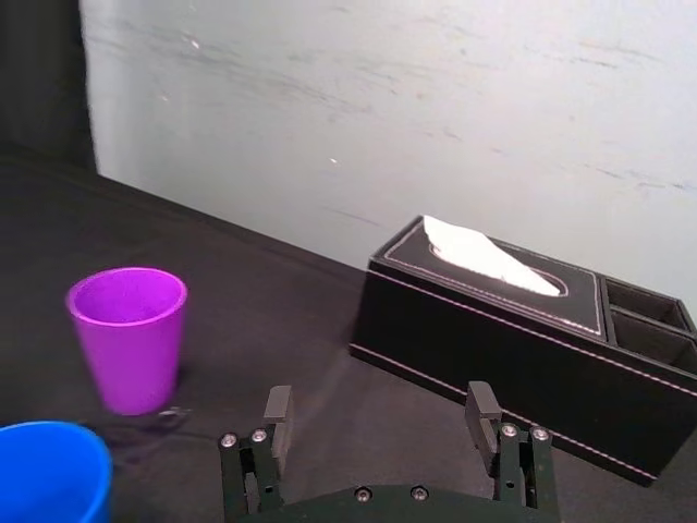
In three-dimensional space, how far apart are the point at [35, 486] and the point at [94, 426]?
0.089 metres.

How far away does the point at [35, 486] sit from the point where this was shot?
0.182 metres.

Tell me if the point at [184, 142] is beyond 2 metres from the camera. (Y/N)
N.

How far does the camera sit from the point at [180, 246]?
0.485 metres.

